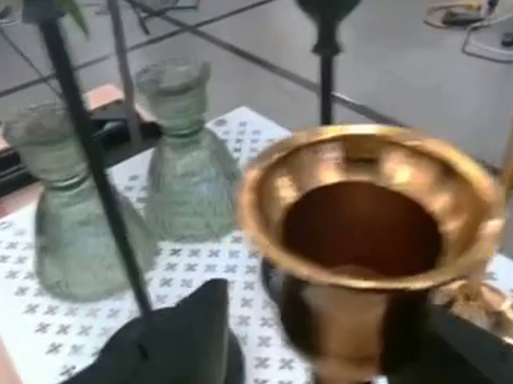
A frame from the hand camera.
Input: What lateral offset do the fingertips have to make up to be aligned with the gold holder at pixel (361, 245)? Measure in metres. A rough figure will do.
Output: right by 0.01 m
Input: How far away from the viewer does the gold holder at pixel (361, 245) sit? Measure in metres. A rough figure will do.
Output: 0.09 m
